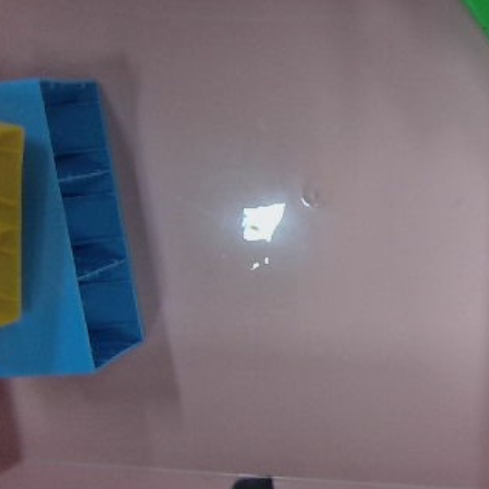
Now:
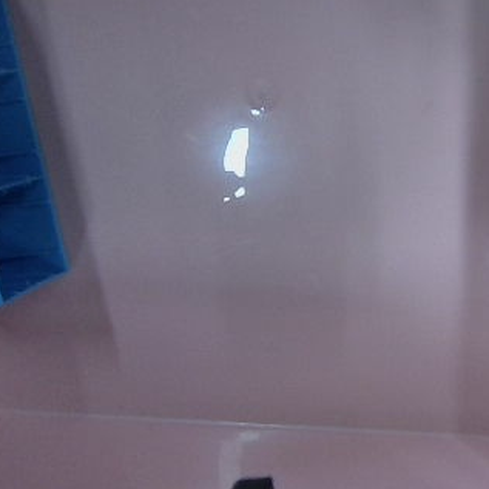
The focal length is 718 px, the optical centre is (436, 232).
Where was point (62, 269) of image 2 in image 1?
[139, 339]
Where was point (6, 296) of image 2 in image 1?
[97, 363]
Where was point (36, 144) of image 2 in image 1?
[122, 232]
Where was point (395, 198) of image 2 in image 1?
[428, 280]
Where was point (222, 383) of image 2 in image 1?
[273, 441]
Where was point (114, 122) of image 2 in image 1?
[190, 214]
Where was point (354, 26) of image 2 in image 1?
[395, 137]
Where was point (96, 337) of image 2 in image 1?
[163, 398]
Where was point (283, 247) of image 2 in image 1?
[330, 321]
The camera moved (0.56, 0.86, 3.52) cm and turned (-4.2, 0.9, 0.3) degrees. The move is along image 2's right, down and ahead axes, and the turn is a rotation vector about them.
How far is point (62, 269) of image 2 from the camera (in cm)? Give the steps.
Match in image 1: (139, 339)
Lens distortion: small
Without the rotation = (139, 339) rotated by (4.2, -0.9, -0.3) degrees = (129, 288)
Shift in x = 129 − 62 = 67 px
Pixels from centre = 129 − 436 = -307 px
Depth = (focal length × move right − pixels from centre × move ahead) ÷ shift = (718 × 0.56 − (-307) × 3.52) ÷ 67 = (402.08 − (-1080.64)) ÷ 67 = 1482.72 ÷ 67 = 22.1 cm
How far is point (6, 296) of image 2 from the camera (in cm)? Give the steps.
Match in image 1: (97, 363)
Lens distortion: small
Without the rotation = (97, 363) rotated by (4.2, -0.9, -0.3) degrees = (87, 312)
Shift in x = 87 − 6 = 81 px
Pixels from centre = 87 − 436 = -349 px
Depth = (focal length × move right − pixels from centre × move ahead) ÷ shift = (718 × 0.56 − (-349) × 3.52) ÷ 81 = (402.08 − (-1228.48)) ÷ 81 = 1630.56 ÷ 81 = 20.1 cm
